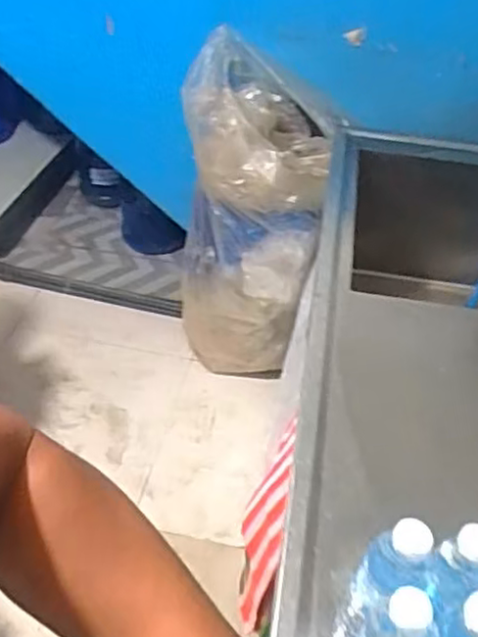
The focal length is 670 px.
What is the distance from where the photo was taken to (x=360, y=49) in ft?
5.243

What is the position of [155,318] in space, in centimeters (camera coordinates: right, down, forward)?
(-26.7, -0.2, 216.0)

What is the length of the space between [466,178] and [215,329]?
0.824 meters

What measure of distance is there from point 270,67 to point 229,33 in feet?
0.495

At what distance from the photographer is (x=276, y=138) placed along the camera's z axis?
1650 mm

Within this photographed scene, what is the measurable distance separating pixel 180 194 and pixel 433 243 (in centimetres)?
72.1

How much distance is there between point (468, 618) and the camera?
0.544m

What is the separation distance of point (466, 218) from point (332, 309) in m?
0.679

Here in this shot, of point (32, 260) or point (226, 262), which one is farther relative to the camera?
point (32, 260)

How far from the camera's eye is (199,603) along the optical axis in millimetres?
398

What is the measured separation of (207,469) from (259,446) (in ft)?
0.522

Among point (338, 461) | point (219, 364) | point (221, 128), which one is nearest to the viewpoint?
point (338, 461)

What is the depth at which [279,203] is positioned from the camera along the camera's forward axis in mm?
1585

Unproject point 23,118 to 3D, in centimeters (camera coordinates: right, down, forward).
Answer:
(-77.1, -71.9, 240.7)

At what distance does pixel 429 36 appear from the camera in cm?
150.2

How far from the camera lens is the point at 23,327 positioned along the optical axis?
2193 millimetres

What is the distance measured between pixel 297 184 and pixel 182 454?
0.820m

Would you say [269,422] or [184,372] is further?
[184,372]

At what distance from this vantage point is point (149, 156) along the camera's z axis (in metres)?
1.950

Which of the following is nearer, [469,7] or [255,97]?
[469,7]

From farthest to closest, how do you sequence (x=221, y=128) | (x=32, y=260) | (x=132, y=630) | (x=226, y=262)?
(x=32, y=260)
(x=226, y=262)
(x=221, y=128)
(x=132, y=630)

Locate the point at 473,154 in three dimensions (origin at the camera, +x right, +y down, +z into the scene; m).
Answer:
(0.513, -0.358, 1.443)

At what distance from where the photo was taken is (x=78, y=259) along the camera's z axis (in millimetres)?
2347
